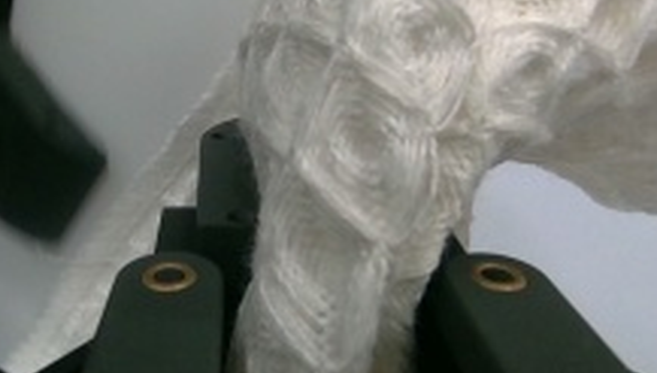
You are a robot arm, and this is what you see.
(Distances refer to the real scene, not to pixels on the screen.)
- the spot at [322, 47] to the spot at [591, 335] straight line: 3.9 cm
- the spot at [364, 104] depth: 7.0 cm
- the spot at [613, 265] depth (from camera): 32.1 cm
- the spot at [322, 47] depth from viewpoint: 7.1 cm
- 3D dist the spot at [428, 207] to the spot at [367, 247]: 0.8 cm
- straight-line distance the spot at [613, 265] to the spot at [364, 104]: 28.4 cm
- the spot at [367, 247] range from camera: 7.0 cm
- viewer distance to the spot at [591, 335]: 6.9 cm
